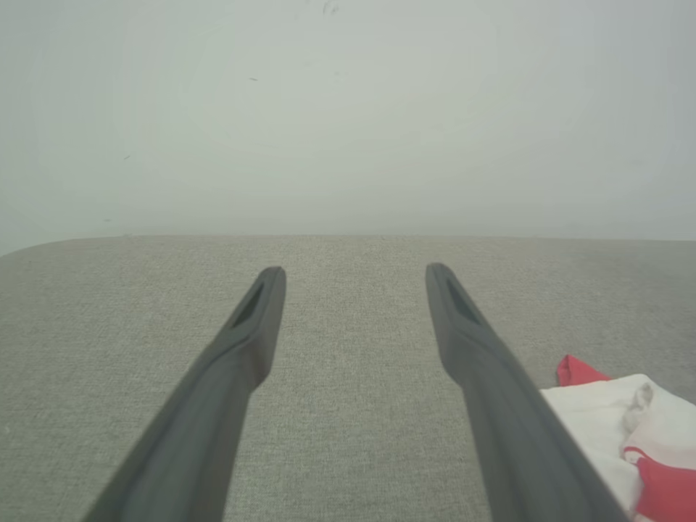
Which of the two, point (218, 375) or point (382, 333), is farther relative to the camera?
point (382, 333)

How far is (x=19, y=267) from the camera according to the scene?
389 mm

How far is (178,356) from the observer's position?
0.272 metres

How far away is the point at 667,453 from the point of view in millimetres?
177

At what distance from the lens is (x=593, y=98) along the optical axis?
1.702 ft

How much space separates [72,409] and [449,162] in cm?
54.5

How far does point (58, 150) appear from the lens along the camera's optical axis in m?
0.550

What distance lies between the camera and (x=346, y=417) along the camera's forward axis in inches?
9.06

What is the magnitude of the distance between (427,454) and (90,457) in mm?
197

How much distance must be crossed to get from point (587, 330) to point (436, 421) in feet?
0.565

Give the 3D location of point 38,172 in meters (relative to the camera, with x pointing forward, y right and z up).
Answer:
(0.570, -0.490, 0.140)

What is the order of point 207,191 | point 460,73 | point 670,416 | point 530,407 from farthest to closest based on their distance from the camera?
point 207,191
point 460,73
point 670,416
point 530,407

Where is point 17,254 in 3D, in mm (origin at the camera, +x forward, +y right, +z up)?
(428, -392, 7)

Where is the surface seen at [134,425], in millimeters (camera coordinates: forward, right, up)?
(227, -133, -103)

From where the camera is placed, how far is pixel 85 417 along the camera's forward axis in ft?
0.762

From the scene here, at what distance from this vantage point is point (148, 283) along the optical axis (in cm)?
35.3

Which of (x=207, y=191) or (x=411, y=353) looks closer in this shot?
(x=411, y=353)

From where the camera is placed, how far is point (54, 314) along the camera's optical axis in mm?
316

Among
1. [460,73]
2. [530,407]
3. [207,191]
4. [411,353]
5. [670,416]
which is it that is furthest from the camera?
[207,191]

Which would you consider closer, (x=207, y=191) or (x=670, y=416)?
(x=670, y=416)

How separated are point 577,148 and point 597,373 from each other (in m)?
0.463

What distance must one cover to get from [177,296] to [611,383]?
352mm

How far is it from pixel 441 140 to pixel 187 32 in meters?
0.389
